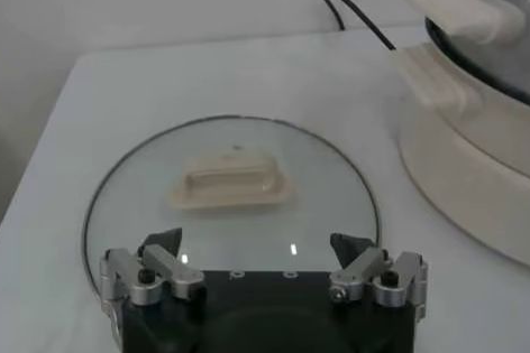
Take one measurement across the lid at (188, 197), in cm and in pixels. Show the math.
True span ~ 28.1 cm
Edges: (91, 203), (368, 188)
Span in pixels = sqrt((368 - 91)**2 + (203 - 188)**2) = 277 px
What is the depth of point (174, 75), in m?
0.536
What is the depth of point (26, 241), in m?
0.348
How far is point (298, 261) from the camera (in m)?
0.320
